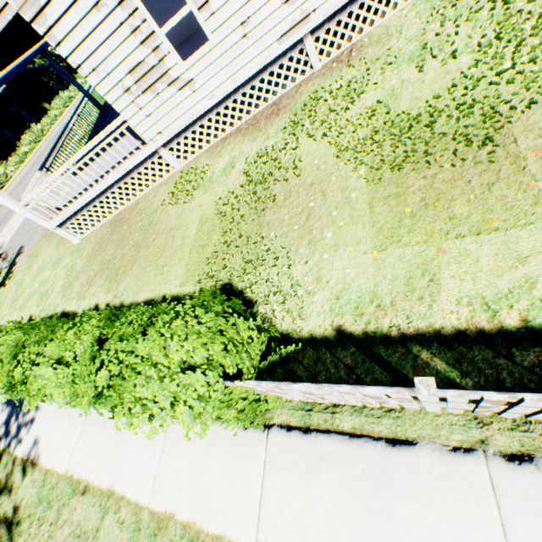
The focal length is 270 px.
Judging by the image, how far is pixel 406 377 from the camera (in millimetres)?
3043

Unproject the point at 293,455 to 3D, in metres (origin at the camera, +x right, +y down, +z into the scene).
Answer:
(0.26, 2.14, 3.14)

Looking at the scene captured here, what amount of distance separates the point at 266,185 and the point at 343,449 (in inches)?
195

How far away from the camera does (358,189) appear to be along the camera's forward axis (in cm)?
470

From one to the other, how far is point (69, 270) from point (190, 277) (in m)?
6.28

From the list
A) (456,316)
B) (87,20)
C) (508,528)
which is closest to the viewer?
(508,528)

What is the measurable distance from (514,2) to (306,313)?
686 cm

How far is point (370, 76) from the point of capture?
609 cm

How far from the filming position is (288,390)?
8.30ft

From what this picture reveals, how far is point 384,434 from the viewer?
281cm

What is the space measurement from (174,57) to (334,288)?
6.90 meters

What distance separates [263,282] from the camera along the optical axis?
474 cm

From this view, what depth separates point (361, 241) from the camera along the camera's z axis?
13.7ft

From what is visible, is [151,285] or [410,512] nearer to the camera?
[410,512]

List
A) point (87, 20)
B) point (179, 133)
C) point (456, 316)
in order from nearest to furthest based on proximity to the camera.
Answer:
point (456, 316) < point (87, 20) < point (179, 133)

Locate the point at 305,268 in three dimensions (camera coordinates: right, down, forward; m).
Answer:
(0.56, -0.03, 4.45)

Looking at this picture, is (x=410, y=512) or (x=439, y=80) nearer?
(x=410, y=512)

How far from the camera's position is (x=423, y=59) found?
5.42 m

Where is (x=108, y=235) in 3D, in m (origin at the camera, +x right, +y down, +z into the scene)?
(-5.47, -1.21, 9.14)

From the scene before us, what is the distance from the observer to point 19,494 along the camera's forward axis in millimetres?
5094

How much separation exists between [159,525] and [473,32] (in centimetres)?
957

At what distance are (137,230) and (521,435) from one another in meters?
8.94

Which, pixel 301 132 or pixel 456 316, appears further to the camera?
pixel 301 132
